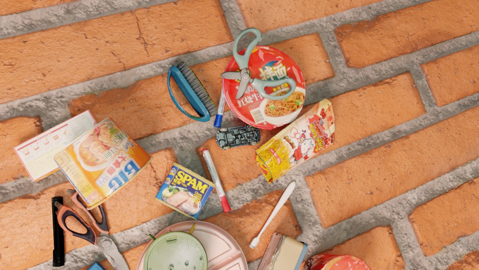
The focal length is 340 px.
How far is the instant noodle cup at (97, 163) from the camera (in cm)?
63.3
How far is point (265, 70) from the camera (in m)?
0.754
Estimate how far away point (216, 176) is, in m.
0.744
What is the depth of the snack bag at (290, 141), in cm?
77.8
